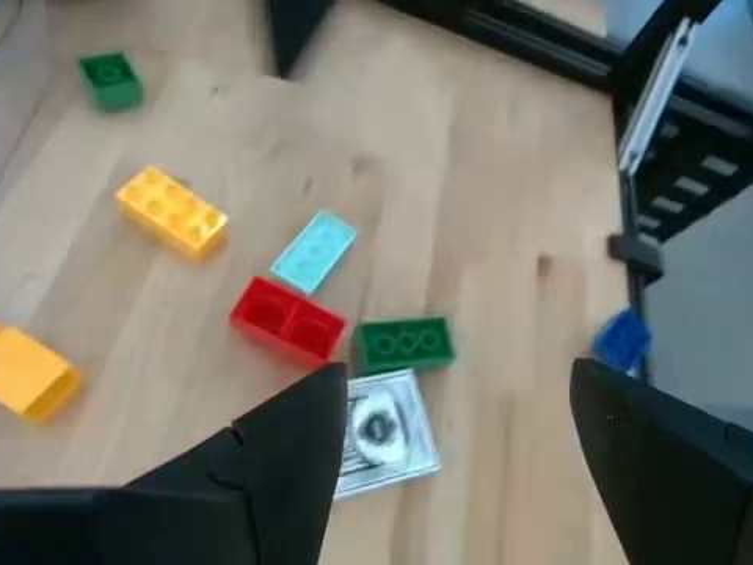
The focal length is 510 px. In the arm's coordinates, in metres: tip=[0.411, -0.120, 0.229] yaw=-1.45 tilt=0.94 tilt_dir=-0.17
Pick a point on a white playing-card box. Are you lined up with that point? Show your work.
White playing-card box: pixel (380, 437)
Spot straight below the gripper: (289, 510)
Error right in the image ≈ 0.046 m
Error up in the image ≈ 0.040 m
Image right, in the arm's axes = (cos(yaw), sin(yaw)) = (cos(-1.45), sin(-1.45)) = (0.121, -0.993)
Image up, in the arm's axes = (-sin(yaw), cos(yaw)) = (0.993, 0.121)
Move = error right × image right + error up × image up = 0.046 × (0.121, -0.993) + 0.040 × (0.993, 0.121) = (0.045, -0.041) m
Goal = tip + move = (0.411, -0.120) + (0.045, -0.041) = (0.456, -0.161) m
Distance to move = √(0.045² + (-0.041)²) = 0.061 m
Lined up (within 0.02 m)? 0.061 ≥ 0.02, so no
